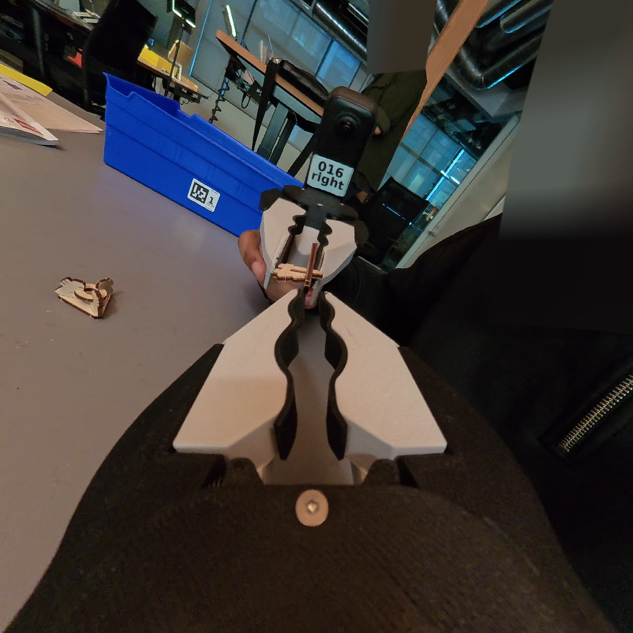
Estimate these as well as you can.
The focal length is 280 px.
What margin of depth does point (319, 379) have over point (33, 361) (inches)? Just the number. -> 4.8
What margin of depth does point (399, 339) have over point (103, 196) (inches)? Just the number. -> 3.7
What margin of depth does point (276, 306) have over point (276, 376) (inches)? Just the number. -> 1.3
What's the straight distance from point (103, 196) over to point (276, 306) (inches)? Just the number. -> 13.0
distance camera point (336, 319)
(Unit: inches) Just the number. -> 4.3
